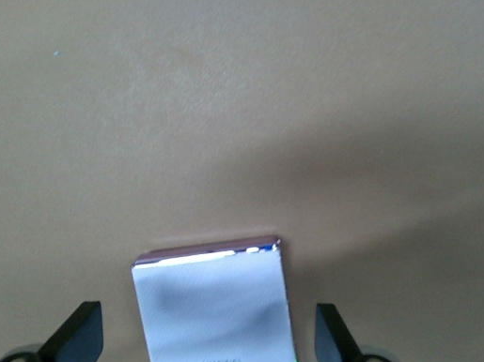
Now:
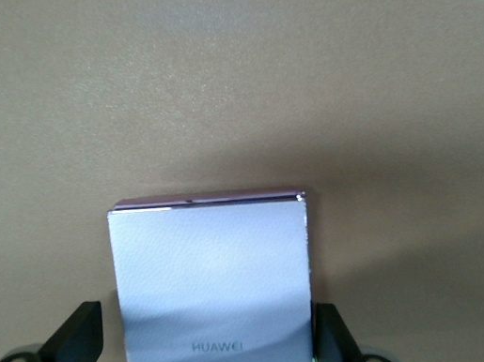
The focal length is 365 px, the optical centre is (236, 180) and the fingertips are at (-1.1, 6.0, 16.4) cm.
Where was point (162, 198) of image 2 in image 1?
[172, 252]
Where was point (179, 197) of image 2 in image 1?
[184, 250]
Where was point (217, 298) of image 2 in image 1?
[218, 327]
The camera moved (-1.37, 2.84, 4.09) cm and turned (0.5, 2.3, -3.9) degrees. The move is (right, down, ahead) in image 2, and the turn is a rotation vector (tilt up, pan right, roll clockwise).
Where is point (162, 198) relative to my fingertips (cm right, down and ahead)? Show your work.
Match in image 1: (172, 252)
Lens distortion: small
Without the rotation = (172, 252) rotated by (-0.5, -2.3, 3.9) degrees = (152, 251)
Disparity in y = 251 - 198 = 53 px
Pixels from centre = 251 - 180 = 71 px
Depth = (focal length * move down - pixels from centre * move ahead) / disparity = (365 * 2.84 - 71 * 4.09) / 53 = (1036.6 - 290.39) / 53 = 746.21 / 53 = 14.1 cm
Right of the camera = (x - centre x) * depth / focal length = (162 - 236) * 14.1 / 365 = -2.9 cm
Down from the camera = (y - centre y) * depth / focal length = (198 - 180) * 14.1 / 365 = 0.7 cm
From the fingertips = (right, down, depth) - fingertips = (-2.9, 0.7, 14.1) - (-1.1, 6.0, 16.4) = (-1.8, -5.3, -2.3) cm
Between the fingers? no
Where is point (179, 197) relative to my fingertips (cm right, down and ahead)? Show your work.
Match in image 1: (184, 250)
Lens distortion: small
Without the rotation = (184, 250) rotated by (-0.5, -2.3, 3.9) degrees = (164, 250)
Disparity in y = 250 - 197 = 53 px
Pixels from centre = 250 - 180 = 70 px
Depth = (focal length * move down - pixels from centre * move ahead) / disparity = (365 * 2.84 - 70 * 4.09) / 53 = (1036.6 - 286.3) / 53 = 750.3 / 53 = 14.2 cm
Right of the camera = (x - centre x) * depth / focal length = (179 - 236) * 14.2 / 365 = -2.2 cm
Down from the camera = (y - centre y) * depth / focal length = (197 - 180) * 14.2 / 365 = 0.7 cm
From the fingertips = (right, down, depth) - fingertips = (-2.2, 0.7, 14.2) - (-1.1, 6.0, 16.4) = (-1.1, -5.3, -2.2) cm
Between the fingers? no
